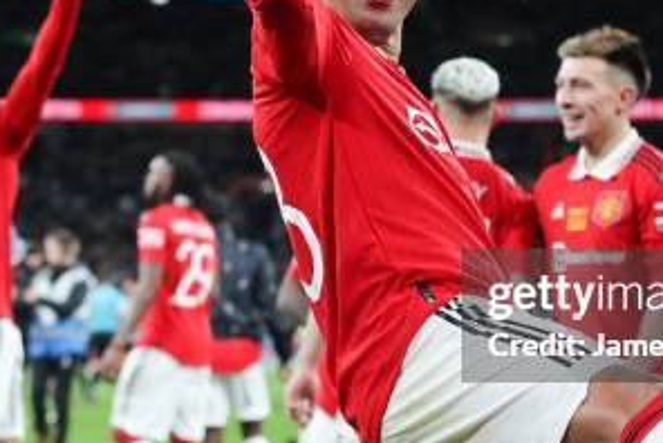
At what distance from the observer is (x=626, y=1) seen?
4353 cm

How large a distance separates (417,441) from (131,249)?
102ft

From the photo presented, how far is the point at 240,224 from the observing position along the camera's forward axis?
37902mm

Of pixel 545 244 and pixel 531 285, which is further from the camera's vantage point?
pixel 545 244

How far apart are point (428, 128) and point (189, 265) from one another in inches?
293

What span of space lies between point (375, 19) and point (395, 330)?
746mm

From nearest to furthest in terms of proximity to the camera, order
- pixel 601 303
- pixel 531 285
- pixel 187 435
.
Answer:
1. pixel 531 285
2. pixel 601 303
3. pixel 187 435

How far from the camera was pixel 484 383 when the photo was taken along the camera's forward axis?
11.8 ft

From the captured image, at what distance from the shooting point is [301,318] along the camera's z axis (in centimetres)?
870

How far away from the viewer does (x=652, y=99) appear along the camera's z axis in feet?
128

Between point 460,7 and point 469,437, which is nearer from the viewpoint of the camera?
point 469,437

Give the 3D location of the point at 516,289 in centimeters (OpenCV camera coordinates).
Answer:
(42, 16, 431)

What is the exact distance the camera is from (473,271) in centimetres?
386

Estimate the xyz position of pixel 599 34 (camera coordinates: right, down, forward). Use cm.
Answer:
(104, -73, 729)

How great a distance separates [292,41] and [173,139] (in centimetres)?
4049

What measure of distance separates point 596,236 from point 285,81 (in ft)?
10.9

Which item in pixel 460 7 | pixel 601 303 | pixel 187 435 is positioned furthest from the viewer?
pixel 460 7

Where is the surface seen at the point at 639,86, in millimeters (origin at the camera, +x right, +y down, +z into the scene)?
(1186, -521, 7237)

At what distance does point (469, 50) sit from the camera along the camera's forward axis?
138 ft

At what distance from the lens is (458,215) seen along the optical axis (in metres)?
3.92

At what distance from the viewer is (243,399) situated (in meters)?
12.6

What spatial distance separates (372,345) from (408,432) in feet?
0.62
